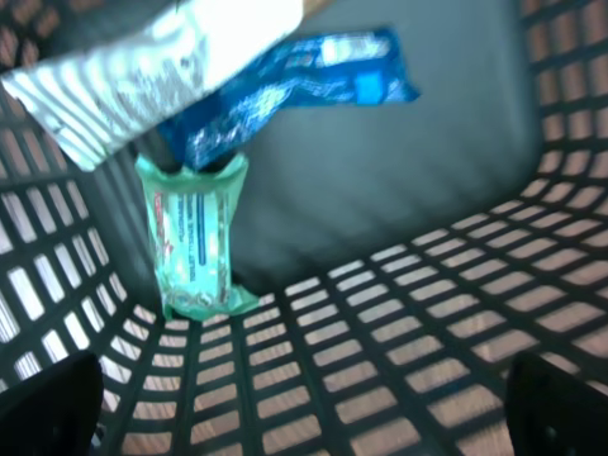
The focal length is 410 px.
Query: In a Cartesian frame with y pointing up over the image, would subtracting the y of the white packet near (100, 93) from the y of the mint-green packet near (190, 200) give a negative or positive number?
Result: negative
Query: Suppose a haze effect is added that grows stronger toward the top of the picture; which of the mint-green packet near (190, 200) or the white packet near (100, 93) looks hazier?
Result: the white packet
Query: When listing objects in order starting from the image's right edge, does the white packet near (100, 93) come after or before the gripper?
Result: after
